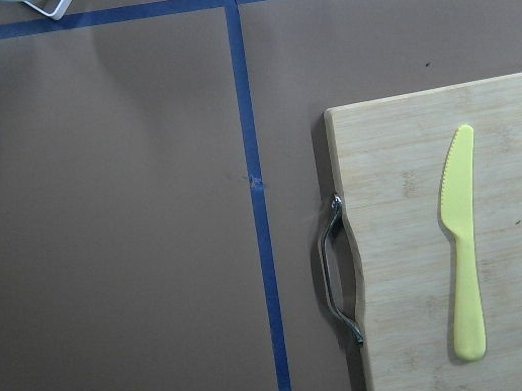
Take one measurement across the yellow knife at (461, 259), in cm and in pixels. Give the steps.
True size: about 16.8 cm
Edge pixels: (454, 134), (468, 360)
Size in pixels = sqrt((468 - 454)^2 + (360 - 134)^2) = 226 px
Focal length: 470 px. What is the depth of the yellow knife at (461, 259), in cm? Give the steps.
Distance = focal length * true size / size in pixels = 470 * 16.8 / 226 = 34.9 cm
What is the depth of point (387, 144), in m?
0.335
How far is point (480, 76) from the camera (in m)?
0.348
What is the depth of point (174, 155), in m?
0.345
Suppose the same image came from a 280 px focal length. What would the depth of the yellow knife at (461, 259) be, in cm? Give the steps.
Distance = focal length * true size / size in pixels = 280 * 16.8 / 226 = 20.8 cm
